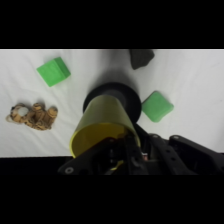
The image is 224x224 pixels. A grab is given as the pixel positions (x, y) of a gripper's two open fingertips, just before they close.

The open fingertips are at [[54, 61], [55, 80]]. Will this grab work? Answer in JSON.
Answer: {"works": false, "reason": "too_narrow"}

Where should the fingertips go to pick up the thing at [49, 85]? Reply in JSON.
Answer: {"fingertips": [[53, 54], [58, 86]]}

